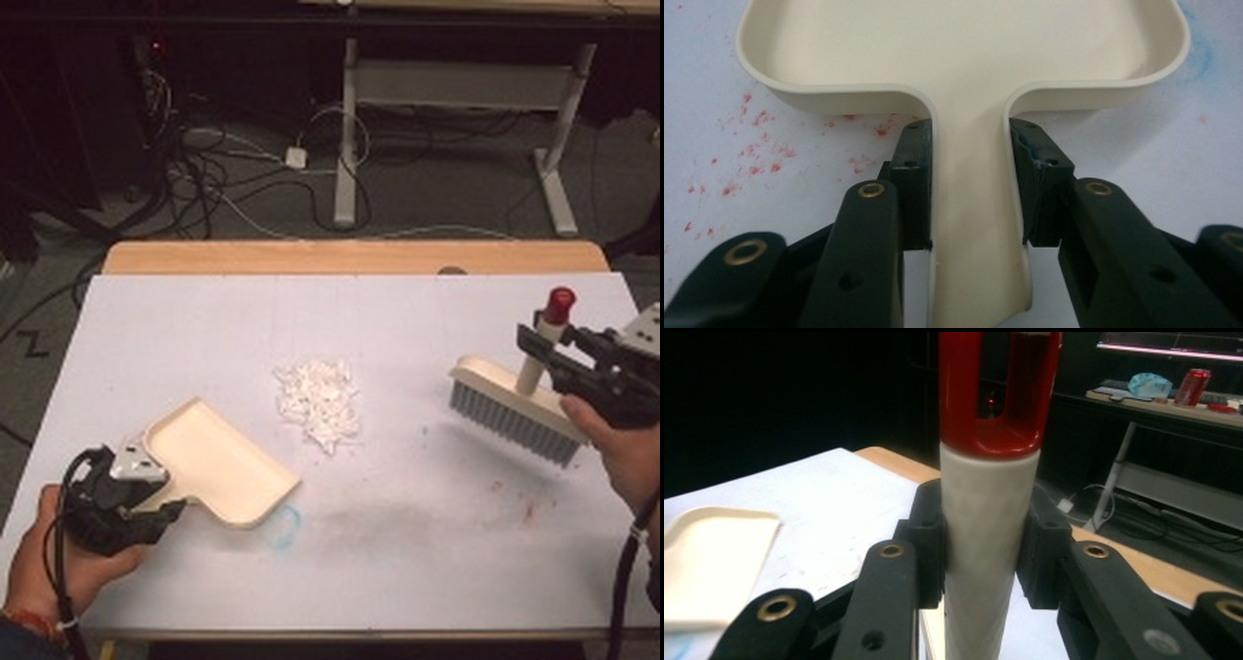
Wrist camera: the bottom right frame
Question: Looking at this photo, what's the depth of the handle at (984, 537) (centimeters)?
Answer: 8.1

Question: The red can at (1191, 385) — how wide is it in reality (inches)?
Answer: 2.7

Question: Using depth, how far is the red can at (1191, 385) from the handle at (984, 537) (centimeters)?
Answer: 121.8

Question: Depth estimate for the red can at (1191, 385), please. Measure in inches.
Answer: 37.6

